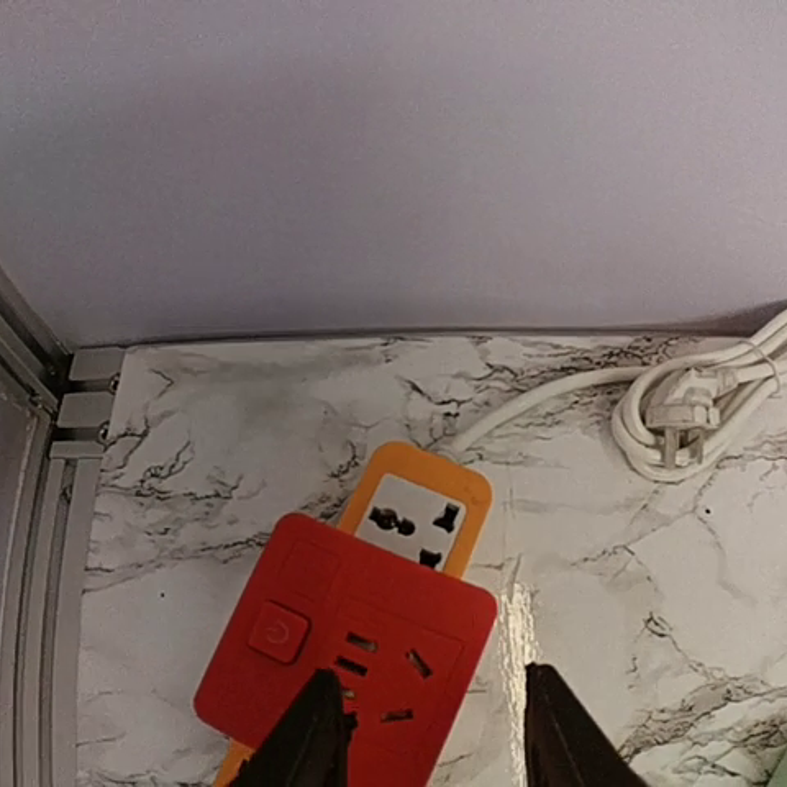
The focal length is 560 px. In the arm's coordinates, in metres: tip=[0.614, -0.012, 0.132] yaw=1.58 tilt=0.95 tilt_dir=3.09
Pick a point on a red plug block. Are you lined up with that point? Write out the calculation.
Red plug block: at (333, 602)
Going straight down, the gripper lands at: (427, 693)
Gap right in the image: about -0.022 m
Gap up in the image: about 0.022 m
Image right, in the arm's axes = (cos(yaw), sin(yaw)) = (cos(1.58), sin(1.58)) = (-0.009, 1.000)
Image up, in the arm's axes = (-sin(yaw), cos(yaw)) = (-1.000, -0.009)
Move = gap right * image right + gap up * image up = -0.022 * (-0.009, 1.000) + 0.022 * (-1.000, -0.009) = (-0.022, -0.022) m
Target = tip + move = (0.614, -0.012) + (-0.022, -0.022) = (0.592, -0.034) m
Distance to move = sqrt((-0.022)^2 + (-0.022)^2) = 0.031 m
Lined up (within 0.02 m)? 0.031 >= 0.02, so no
